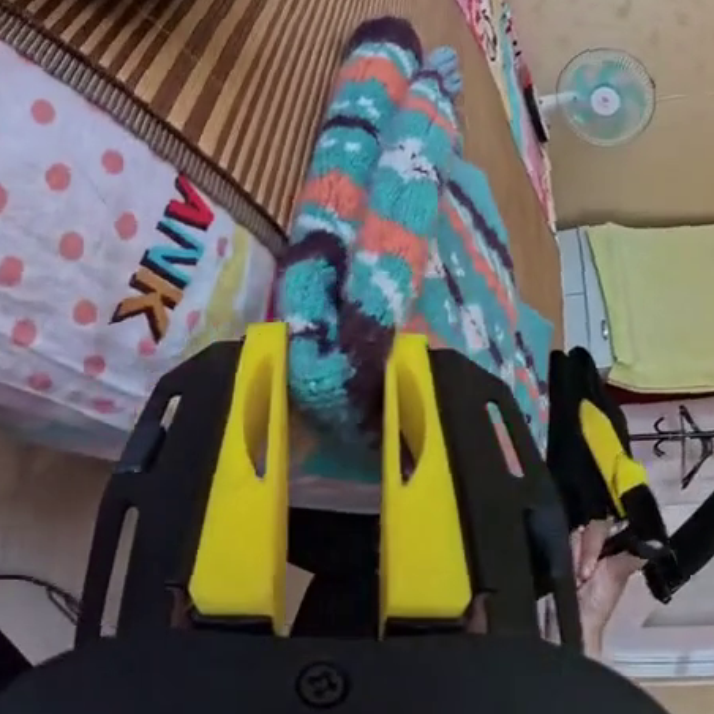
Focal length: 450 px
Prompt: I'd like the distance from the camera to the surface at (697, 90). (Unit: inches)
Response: 67.9

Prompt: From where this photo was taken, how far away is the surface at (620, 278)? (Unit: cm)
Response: 270.2

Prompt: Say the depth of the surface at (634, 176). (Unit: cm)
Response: 238.3

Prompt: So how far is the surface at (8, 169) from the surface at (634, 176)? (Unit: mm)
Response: 3123

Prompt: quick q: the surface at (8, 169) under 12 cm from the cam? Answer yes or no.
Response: No.

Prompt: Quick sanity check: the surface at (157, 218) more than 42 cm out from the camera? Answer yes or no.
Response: No.

